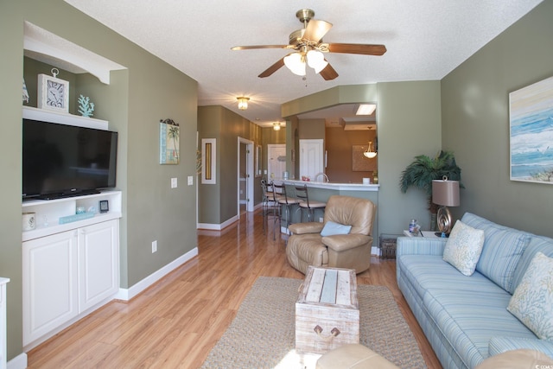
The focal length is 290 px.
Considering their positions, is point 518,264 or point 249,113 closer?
point 518,264

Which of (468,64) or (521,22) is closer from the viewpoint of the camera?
(521,22)

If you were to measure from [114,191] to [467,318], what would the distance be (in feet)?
10.1

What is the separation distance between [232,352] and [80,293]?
1454 millimetres

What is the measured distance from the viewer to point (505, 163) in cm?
277

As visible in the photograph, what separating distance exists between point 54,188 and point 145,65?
163 cm

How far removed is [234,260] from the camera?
4.13 m

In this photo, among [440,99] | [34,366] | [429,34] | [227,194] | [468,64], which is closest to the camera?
[34,366]

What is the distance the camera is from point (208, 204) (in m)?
6.16

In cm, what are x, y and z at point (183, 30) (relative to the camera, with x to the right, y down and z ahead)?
(-87, -144, 270)

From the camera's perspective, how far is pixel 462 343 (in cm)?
152

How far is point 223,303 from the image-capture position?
9.22 feet

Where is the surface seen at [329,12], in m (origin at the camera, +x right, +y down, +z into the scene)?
(0.44, -1.42, 2.37)

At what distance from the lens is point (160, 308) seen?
9.02 feet

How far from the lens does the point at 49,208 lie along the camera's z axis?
2389 millimetres

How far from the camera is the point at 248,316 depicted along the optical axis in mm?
2541

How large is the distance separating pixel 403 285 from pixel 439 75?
117 inches

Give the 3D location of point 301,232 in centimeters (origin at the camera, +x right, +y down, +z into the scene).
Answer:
(34, 64, 381)

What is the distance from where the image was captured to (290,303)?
9.07 ft

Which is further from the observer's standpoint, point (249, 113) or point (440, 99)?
point (249, 113)

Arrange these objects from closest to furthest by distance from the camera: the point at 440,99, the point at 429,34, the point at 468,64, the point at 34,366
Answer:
the point at 34,366 < the point at 429,34 < the point at 468,64 < the point at 440,99

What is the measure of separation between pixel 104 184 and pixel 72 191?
32 centimetres

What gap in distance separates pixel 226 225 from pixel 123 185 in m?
3.70
